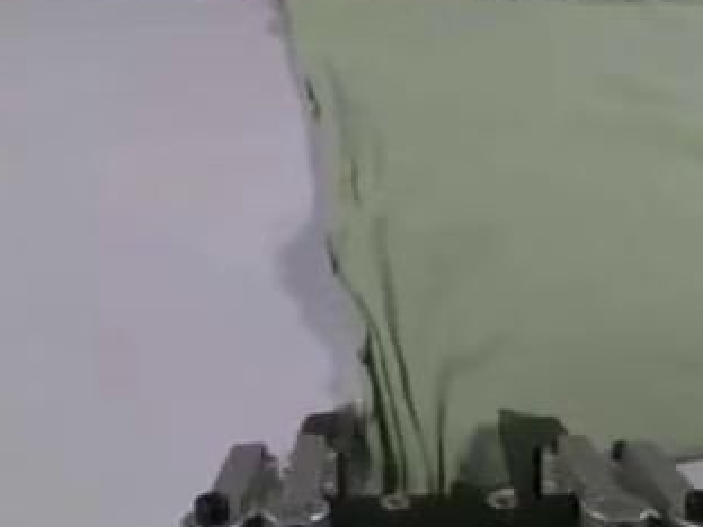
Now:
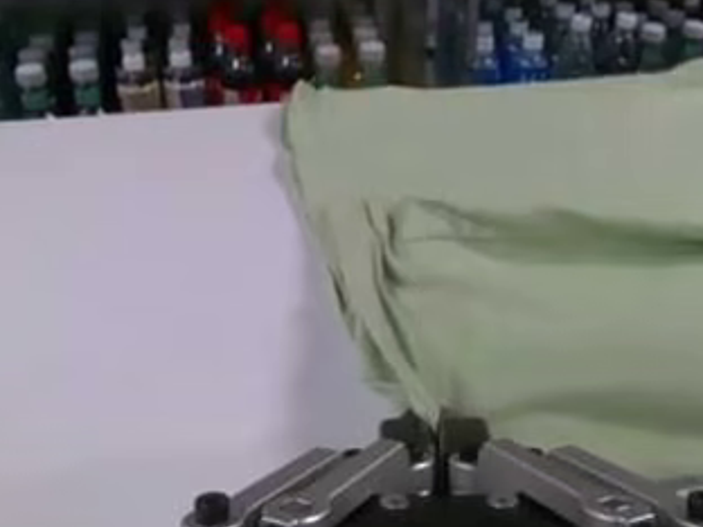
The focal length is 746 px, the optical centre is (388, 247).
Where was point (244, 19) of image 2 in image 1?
out of view
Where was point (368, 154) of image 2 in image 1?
[324, 25]
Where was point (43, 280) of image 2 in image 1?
[76, 77]
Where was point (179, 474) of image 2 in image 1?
[160, 180]
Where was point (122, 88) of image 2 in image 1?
out of view
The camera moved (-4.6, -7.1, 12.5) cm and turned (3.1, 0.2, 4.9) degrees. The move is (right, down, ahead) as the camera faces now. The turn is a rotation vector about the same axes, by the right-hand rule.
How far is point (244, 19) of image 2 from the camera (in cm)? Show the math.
Match in image 1: out of view, so can't triangulate
Depth by eye ≈ 116.2 cm
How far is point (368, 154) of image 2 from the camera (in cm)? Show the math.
Match in image 1: (324, 25)
Lens distortion: small
Without the rotation = (324, 25) rotated by (-3.1, -0.2, -4.9) degrees = (306, 74)
Shift in y = 74 - 154 = -80 px
Pixels from centre = 74 - 247 = -173 px
Depth = (focal length · move down - pixels from centre · move ahead) / shift = (746 · (-7.1) - (-173) · 12.5) / (-80) = (-5296.6 - (-2162.5)) / (-80) = -3134.1 / (-80) = 39.2 cm
